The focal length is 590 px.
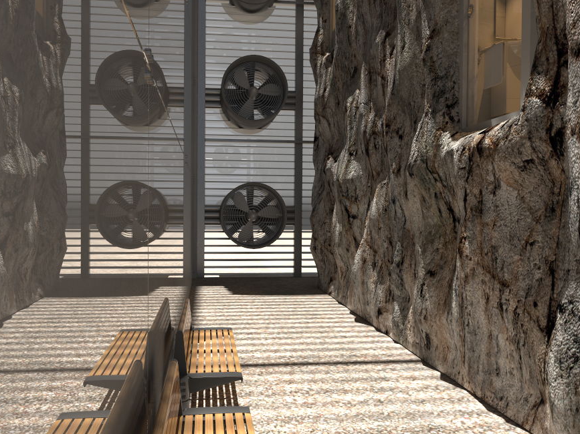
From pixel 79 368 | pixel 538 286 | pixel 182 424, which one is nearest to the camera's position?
pixel 79 368

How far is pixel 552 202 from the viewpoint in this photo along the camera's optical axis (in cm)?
461

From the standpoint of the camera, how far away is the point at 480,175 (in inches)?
209

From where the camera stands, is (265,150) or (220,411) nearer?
(220,411)

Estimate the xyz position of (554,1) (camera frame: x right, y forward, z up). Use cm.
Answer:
(196, 444, 160)

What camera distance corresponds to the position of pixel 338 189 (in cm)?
1048

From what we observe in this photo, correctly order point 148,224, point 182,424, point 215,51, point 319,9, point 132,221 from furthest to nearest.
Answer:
1. point 215,51
2. point 319,9
3. point 182,424
4. point 148,224
5. point 132,221

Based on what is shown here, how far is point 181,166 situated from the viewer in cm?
754

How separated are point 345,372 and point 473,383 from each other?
139cm

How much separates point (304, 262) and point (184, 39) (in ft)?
28.0

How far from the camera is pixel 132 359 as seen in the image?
8.35ft

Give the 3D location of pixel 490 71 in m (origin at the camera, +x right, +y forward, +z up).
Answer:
(2.02, 6.02, 1.47)

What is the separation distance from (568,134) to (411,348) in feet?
12.9

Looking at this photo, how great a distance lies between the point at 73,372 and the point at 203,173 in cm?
1414

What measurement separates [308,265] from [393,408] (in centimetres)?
1067

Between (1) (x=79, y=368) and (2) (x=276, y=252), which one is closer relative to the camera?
(1) (x=79, y=368)

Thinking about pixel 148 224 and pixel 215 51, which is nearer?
pixel 148 224

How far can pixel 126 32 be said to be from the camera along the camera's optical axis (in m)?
2.31

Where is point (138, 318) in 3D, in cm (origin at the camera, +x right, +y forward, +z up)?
(-72, 279, -48)

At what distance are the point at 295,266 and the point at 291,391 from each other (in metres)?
10.0

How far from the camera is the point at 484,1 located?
626cm

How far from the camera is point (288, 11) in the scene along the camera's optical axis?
51.7 feet

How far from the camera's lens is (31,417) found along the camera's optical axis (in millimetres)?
1073
